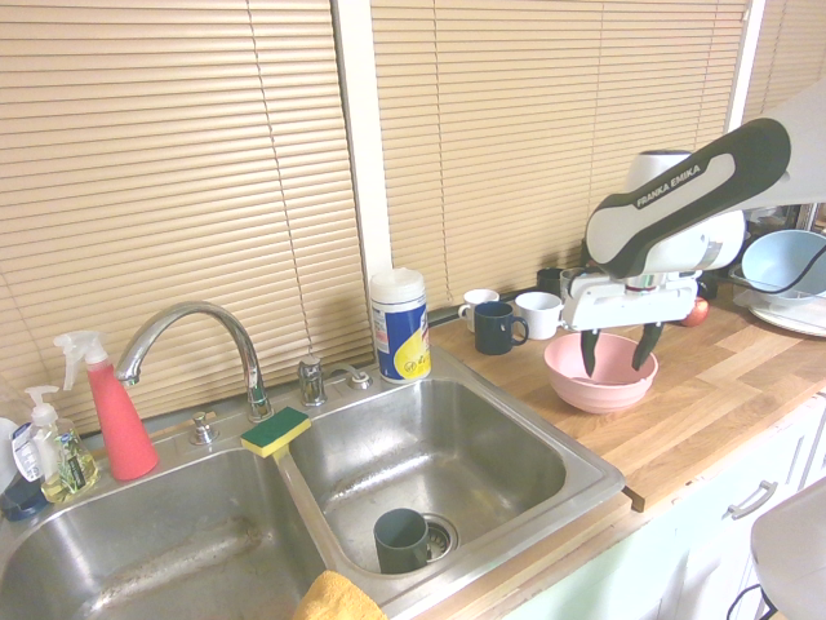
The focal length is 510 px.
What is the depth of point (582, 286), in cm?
73.1
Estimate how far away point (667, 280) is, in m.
0.718
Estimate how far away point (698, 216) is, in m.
0.487
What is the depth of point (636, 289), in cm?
73.0
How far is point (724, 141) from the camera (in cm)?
45.4
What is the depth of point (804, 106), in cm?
41.1
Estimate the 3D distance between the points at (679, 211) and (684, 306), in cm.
32.4
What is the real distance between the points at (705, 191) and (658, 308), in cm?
32.6
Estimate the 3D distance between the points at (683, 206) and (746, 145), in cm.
7.7
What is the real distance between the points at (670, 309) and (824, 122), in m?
0.406
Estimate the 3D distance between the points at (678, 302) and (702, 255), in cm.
19.5
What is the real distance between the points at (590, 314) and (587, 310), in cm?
0.9
